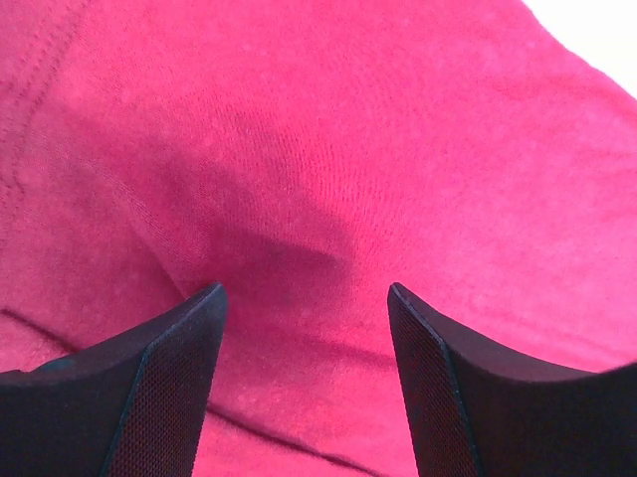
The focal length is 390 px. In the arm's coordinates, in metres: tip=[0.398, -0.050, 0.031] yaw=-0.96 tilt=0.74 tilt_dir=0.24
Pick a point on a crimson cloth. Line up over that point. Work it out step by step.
Crimson cloth: pixel (306, 154)
Going straight down, the gripper lands at: (294, 281)
Offset right in the picture ≈ 0.005 m
Offset up in the picture ≈ 0.052 m
Picture right, in the arm's axes = (cos(yaw), sin(yaw)) = (cos(-0.96), sin(-0.96)) = (0.574, -0.819)
Picture up, in the arm's axes = (-sin(yaw), cos(yaw)) = (0.819, 0.574)
Move = offset right × picture right + offset up × picture up = 0.005 × (0.574, -0.819) + 0.052 × (0.819, 0.574) = (0.045, 0.026) m
Target = tip + move = (0.398, -0.050) + (0.045, 0.026) = (0.443, -0.024) m
Length of the move = √(0.045² + 0.026²) = 0.052 m
Lined up before moving (within 0.02 m)? 0.052 ≥ 0.02, so no
